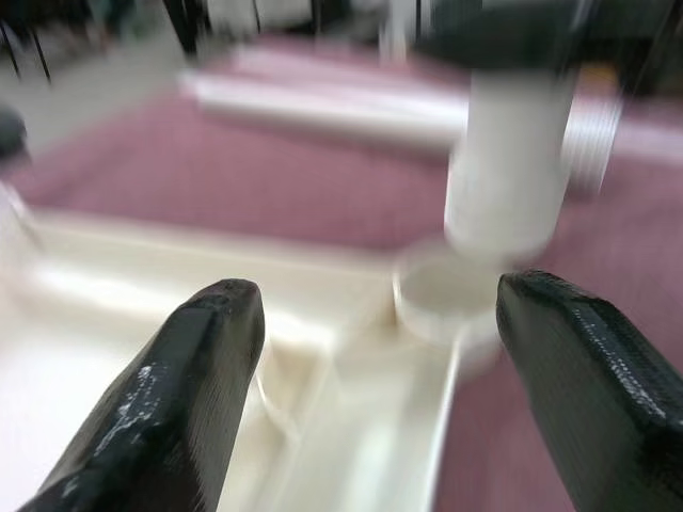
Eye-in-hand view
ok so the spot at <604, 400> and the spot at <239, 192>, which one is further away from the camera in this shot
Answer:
The spot at <239, 192> is farther.
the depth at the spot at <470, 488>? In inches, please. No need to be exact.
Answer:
7 inches from the camera.
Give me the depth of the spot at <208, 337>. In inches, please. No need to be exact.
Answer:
Maybe 3 inches.
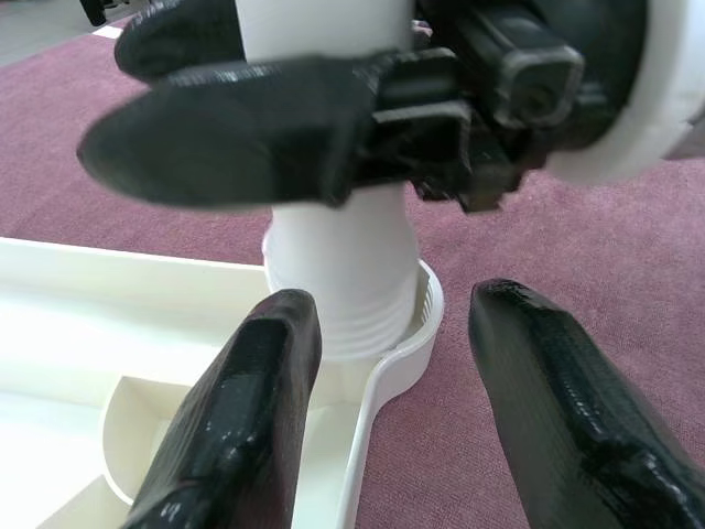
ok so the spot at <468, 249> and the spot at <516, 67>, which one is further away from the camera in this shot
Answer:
The spot at <468, 249> is farther.
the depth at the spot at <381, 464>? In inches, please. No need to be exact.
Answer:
6 inches from the camera.
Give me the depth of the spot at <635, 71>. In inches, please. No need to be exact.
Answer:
Maybe 3 inches.
